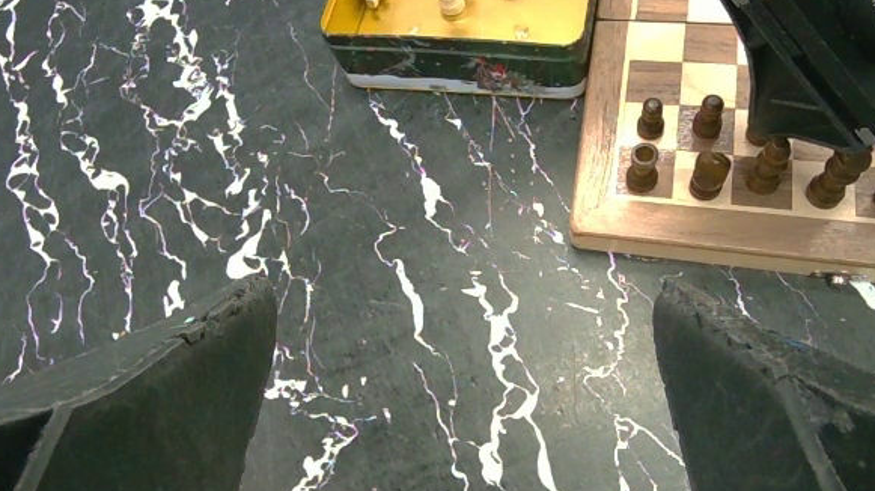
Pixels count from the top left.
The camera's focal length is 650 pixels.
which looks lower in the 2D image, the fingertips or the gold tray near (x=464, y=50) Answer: The fingertips.
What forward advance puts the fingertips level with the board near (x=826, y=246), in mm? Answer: Roughly 117mm.
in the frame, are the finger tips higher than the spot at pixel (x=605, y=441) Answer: Yes.
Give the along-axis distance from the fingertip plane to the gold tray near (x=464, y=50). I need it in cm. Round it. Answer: Roughly 25cm.
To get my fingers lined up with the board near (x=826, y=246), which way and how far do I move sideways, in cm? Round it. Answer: Right by 18cm.
